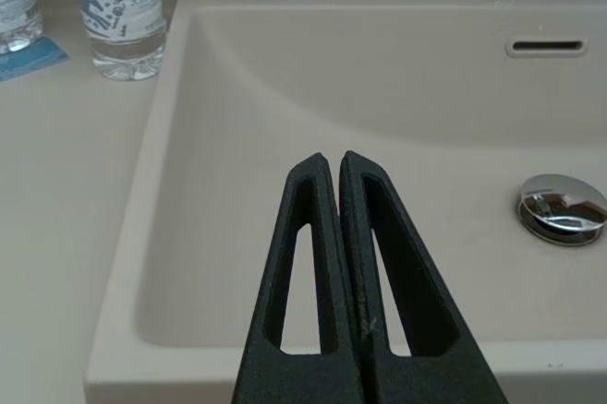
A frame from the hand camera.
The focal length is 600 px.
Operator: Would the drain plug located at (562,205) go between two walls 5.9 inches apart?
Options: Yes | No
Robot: Yes
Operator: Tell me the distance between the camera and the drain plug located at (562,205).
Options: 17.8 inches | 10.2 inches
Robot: 17.8 inches
